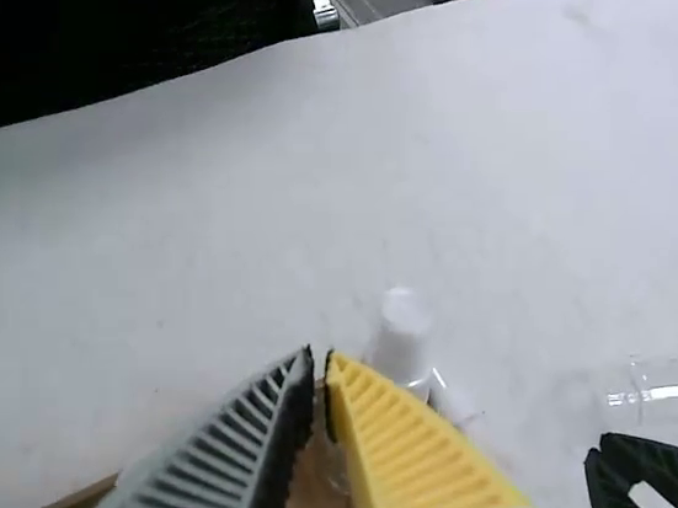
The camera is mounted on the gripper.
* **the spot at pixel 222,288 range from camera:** 311 millimetres
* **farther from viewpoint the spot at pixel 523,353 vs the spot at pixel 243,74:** the spot at pixel 243,74
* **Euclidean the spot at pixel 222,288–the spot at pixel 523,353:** 173 millimetres
